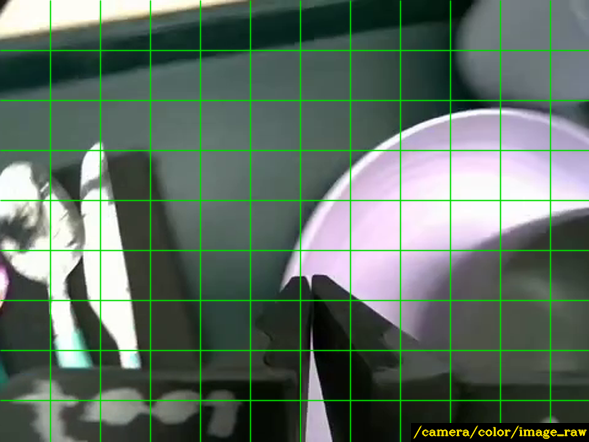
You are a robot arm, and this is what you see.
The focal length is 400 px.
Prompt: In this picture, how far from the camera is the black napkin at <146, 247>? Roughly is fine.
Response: That's 21 cm.

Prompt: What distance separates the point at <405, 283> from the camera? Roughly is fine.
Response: Around 23 cm.

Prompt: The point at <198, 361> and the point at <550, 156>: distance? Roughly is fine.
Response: Somewhere around 23 cm.

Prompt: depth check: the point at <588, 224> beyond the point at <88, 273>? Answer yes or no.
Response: no

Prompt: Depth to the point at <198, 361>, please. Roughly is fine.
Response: Close to 21 cm.

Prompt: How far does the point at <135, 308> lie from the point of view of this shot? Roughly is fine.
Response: The depth is 21 cm.

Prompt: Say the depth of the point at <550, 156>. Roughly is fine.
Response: 23 cm or so.

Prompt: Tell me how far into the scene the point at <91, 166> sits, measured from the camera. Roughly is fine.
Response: It's about 21 cm away.

